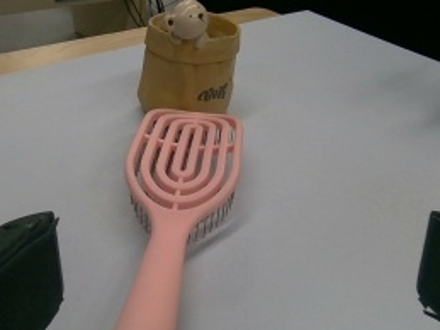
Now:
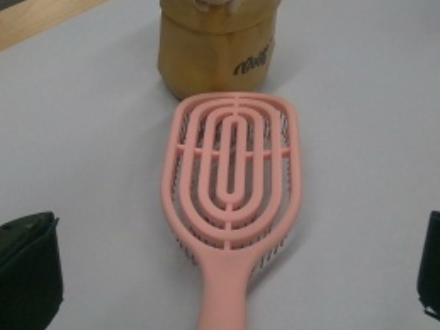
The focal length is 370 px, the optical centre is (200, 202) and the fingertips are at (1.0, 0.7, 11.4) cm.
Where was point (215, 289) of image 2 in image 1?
[160, 238]
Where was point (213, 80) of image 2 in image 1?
[180, 101]
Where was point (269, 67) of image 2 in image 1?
[228, 104]
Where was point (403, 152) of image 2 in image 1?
[335, 174]
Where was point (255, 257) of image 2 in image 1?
[198, 216]
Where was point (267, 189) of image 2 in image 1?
[212, 170]
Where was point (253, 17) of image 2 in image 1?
[216, 55]
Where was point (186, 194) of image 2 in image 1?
[146, 169]
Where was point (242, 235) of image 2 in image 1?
[188, 199]
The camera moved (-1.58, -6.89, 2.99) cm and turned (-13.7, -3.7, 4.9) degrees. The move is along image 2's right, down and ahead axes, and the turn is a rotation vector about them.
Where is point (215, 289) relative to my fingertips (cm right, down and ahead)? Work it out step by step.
Match in image 1: (160, 238)
Lens distortion: small
Without the rotation = (160, 238) rotated by (13.7, 3.7, -4.9) degrees = (183, 151)
Shift in y = 151 - 289 = -138 px
Pixels from centre = 151 - 202 = -51 px
Depth = (focal length * move down - pixels from centre * move ahead) / shift = (370 * (-6.89) - (-51) * 2.99) / (-138) = (-2549.3 - (-152.49)) / (-138) = -2396.81 / (-138) = 17.4 cm
Right of the camera = (x - centre x) * depth / focal length = (215 - 200) * 17.4 / 370 = 0.7 cm
Down from the camera = (y - centre y) * depth / focal length = (289 - 202) * 17.4 / 370 = 4.1 cm
From the fingertips = (right, down, depth) - fingertips = (0.7, 4.1, 17.4) - (1.0, 0.7, 11.4) = (-0.3, 3.4, 6.0) cm
Would the fingertips close on that exact spot? no
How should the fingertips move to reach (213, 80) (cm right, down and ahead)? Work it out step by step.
Match in image 1: (180, 101)
Lens distortion: small
Without the rotation = (180, 101) rotated by (13.7, 3.7, -4.9) degrees = (190, -1)
Shift in y = -1 - 80 = -81 px
Pixels from centre = -1 - 202 = -203 px
Depth = (focal length * move down - pixels from centre * move ahead) / shift = (370 * (-6.89) - (-203) * 2.99) / (-81) = (-2549.3 - (-606.97)) / (-81) = -1942.33 / (-81) = 24.0 cm
Right of the camera = (x - centre x) * depth / focal length = (213 - 200) * 24.0 / 370 = 0.8 cm
Down from the camera = (y - centre y) * depth / focal length = (80 - 202) * 24.0 / 370 = -7.9 cm
From the fingertips = (right, down, depth) - fingertips = (0.8, -7.9, 24.0) - (1.0, 0.7, 11.4) = (-0.2, -8.6, 12.6) cm
Would the fingertips close on that exact spot? no
